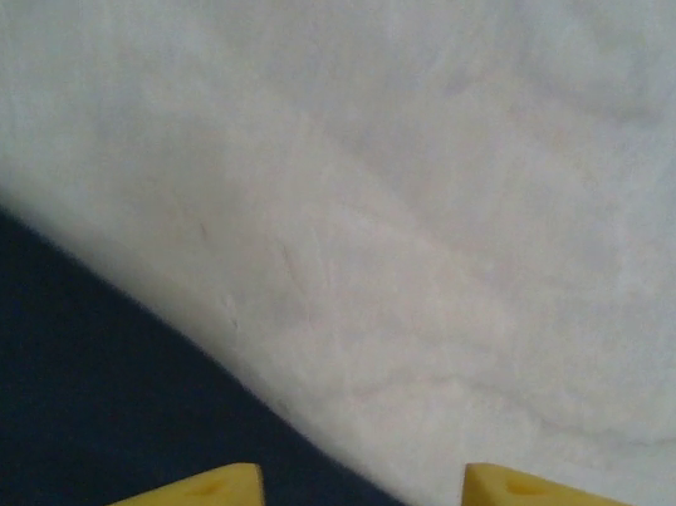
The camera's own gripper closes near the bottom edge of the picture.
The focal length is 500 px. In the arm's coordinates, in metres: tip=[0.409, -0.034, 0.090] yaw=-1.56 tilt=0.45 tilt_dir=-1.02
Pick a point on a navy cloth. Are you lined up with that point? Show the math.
Navy cloth: at (94, 407)
Going straight down, the gripper lands at: (276, 370)
Gap right in the picture ≈ -0.051 m
Gap up in the picture ≈ -0.003 m
Picture right, in the arm's axes = (cos(yaw), sin(yaw)) = (cos(-1.56), sin(-1.56)) = (0.011, -1.000)
Picture up, in the arm's axes = (-sin(yaw), cos(yaw)) = (1.000, 0.011)
Move = gap right × picture right + gap up × picture up = -0.051 × (0.011, -1.000) + (-0.003) × (1.000, 0.011) = (-0.004, 0.051) m
Target = tip + move = (0.409, -0.034) + (-0.004, 0.051) = (0.405, 0.017) m
Distance to move = √((-0.004)² + 0.051²) = 0.051 m
Lined up (within 0.02 m)? 0.051 ≥ 0.02, so no
